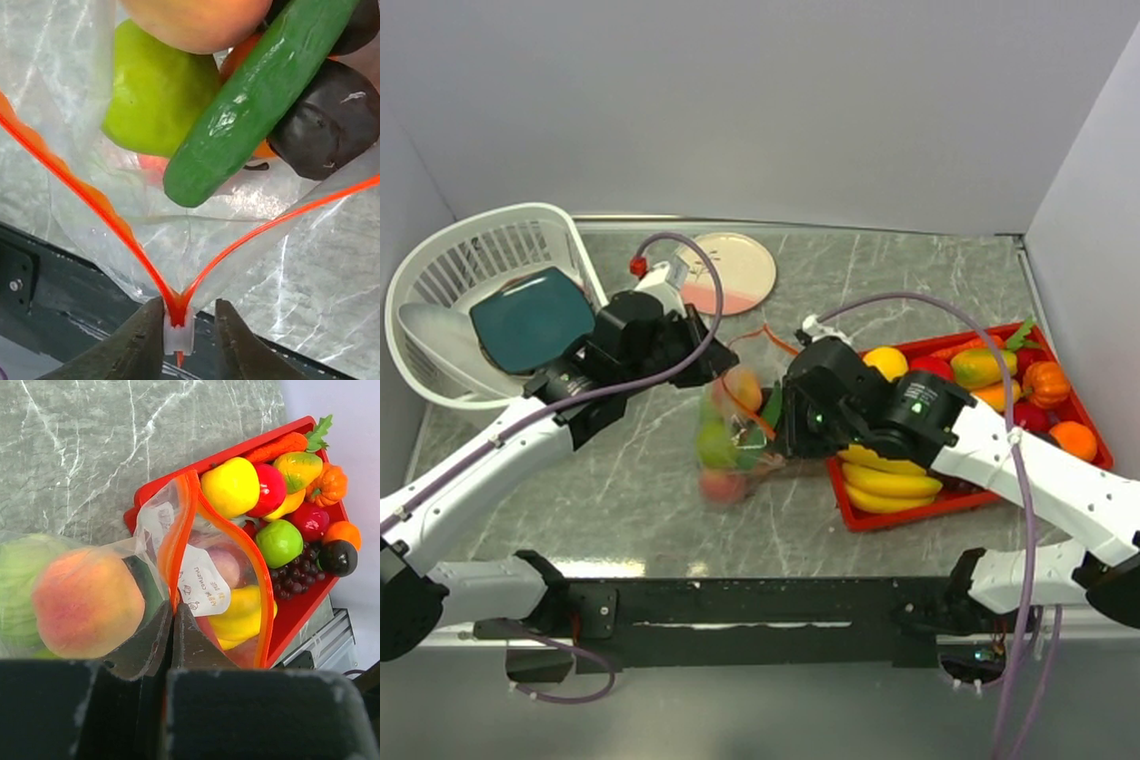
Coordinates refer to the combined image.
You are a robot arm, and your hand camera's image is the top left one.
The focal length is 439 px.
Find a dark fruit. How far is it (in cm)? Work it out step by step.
Pixel: (329, 117)
Edge pixels: (298, 100), (364, 151)
Size in pixels = √((364 − 298)² + (151 − 100)²) = 83 px
Real size ≈ 3.7 cm
Depth = focal length × real size / size in pixels = 439 × 3.7 / 83 = 19.6 cm
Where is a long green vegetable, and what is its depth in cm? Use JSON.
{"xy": [262, 80], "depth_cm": 17.6}
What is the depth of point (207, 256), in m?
0.362
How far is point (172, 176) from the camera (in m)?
0.209
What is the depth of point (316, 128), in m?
0.189
